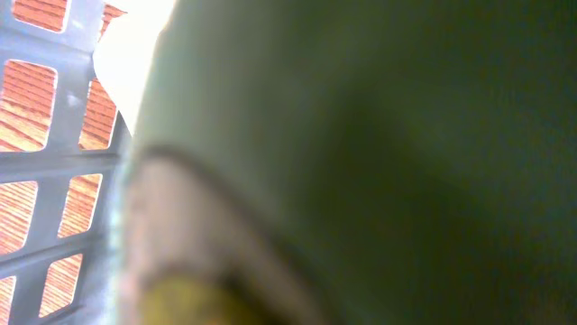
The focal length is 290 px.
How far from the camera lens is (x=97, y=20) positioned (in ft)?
0.30

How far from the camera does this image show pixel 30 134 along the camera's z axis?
7.27 inches

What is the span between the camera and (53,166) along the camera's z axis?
0.10 metres

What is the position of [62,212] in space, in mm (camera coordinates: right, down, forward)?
(-83, 18, 107)

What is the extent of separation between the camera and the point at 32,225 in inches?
3.88

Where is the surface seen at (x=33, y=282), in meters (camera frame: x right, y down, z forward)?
(-0.093, 0.043, 0.105)

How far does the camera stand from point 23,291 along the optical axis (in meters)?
0.10

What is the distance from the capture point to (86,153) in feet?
0.35

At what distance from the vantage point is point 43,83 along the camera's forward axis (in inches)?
7.06

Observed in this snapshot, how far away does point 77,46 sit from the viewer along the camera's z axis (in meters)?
0.09

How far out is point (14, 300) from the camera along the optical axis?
10.1 cm

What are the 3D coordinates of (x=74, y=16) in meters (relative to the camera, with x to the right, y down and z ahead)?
(-0.064, -0.044, 0.087)
